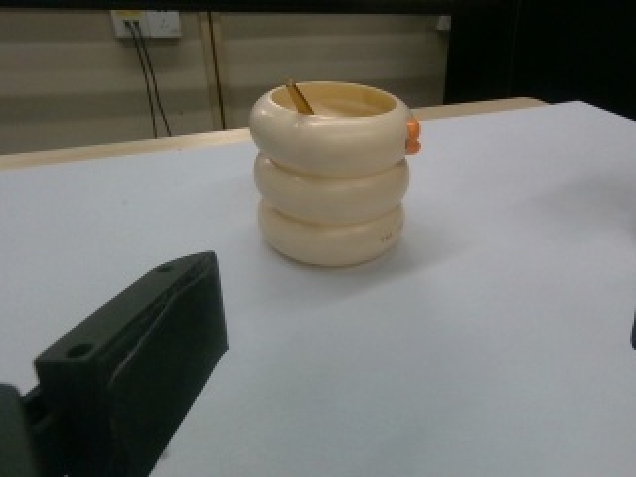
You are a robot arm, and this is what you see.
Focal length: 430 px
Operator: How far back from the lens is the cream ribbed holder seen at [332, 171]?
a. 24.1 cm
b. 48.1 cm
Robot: a. 24.1 cm
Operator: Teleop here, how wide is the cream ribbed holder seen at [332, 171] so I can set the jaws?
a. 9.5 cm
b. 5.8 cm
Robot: a. 9.5 cm
